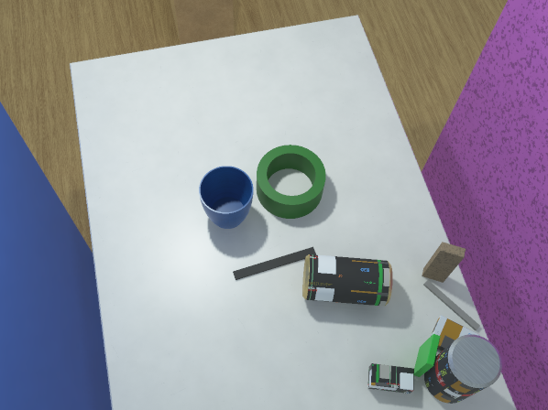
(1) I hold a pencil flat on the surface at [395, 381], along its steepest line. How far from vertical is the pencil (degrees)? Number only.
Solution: 90
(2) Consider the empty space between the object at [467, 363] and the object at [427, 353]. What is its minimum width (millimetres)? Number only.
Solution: 4
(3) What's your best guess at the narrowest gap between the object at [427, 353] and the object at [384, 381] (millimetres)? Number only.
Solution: 4
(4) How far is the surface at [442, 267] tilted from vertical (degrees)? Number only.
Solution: 0
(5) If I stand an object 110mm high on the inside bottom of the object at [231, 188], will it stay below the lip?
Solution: no
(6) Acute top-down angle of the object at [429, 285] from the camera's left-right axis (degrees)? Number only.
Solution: 45
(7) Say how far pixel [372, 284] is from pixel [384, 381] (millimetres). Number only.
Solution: 132
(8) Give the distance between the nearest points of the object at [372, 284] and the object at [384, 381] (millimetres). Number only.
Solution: 83
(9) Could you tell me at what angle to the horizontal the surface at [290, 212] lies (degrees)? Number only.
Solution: 90
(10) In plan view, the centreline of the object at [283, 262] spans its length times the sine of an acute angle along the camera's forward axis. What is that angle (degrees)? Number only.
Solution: 19
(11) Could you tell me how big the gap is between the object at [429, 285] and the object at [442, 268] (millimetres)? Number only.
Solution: 4
